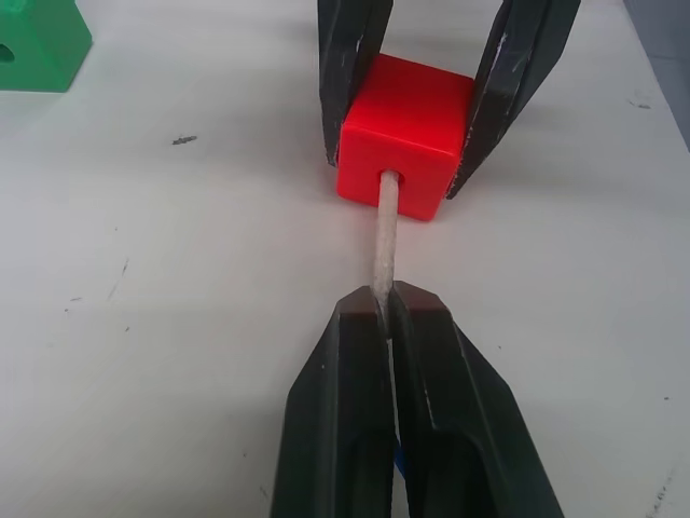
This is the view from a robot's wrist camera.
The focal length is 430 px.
How far back from the lens is the surface at (175, 109)?
Answer:
14 cm
Can you tell how far the surface at (380, 81) is from the camera?
Answer:
11 cm
Between the surface at (17, 58) and the surface at (235, 261), what's closest to the camera?
Answer:
the surface at (235, 261)
Estimate the distance from the camera to the surface at (157, 461).
Answer:
9 cm
distance camera the surface at (357, 51)
Answer:
10 cm
